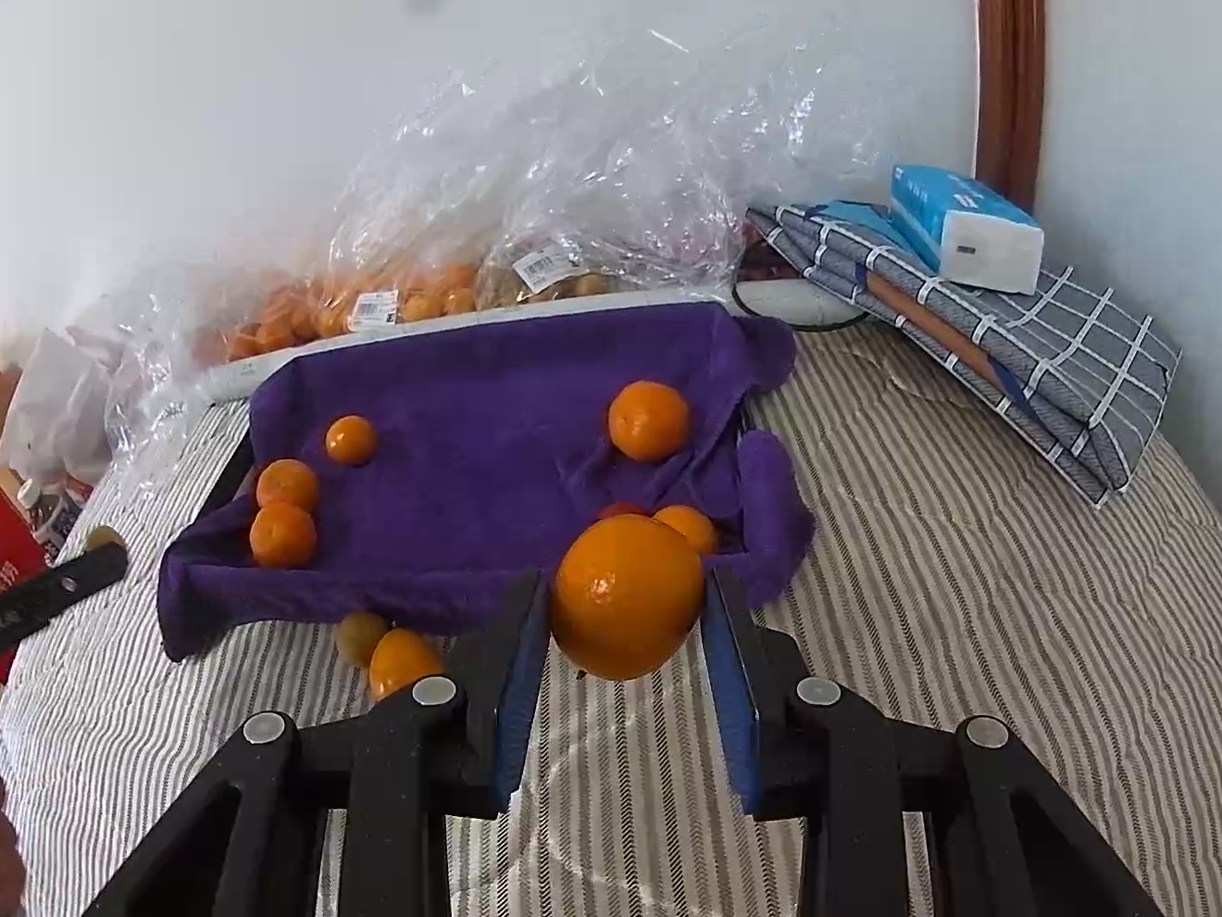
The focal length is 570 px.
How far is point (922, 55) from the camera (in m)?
0.419
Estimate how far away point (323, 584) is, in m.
0.233
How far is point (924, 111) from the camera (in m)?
0.459
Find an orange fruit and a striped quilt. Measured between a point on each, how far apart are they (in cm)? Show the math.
Orange fruit: pixel (627, 586), depth ≈ 10.6 cm
Striped quilt: pixel (956, 586), depth ≈ 22.7 cm
Offset in the image plane ≈ 15.9 cm
Depth offset = 22.7 − 10.6 = 12.1 cm
Straight-line distance = √(offset in the image plane² + depth offset²) = √(15.9² + 12.1²) = 20.0 cm
